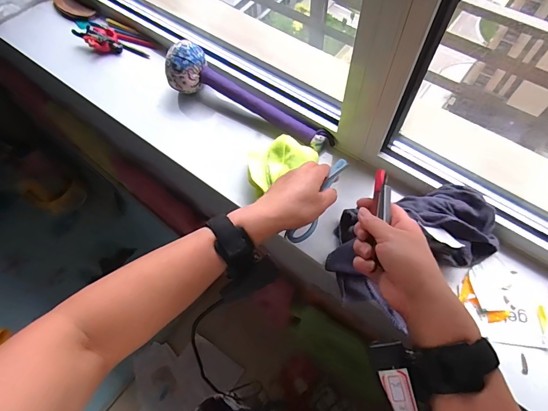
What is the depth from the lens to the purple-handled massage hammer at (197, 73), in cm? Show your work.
Edges: (167, 51), (320, 151)
Actual span parallel to the image plane ≈ 30.2 cm
Span in pixels = √((320 - 167)² + (151 - 51)²) = 183 px
Focal length ≈ 340 px
Depth = focal length · actual span / span in pixels = 340 · 30.2 / 183 = 56.1 cm
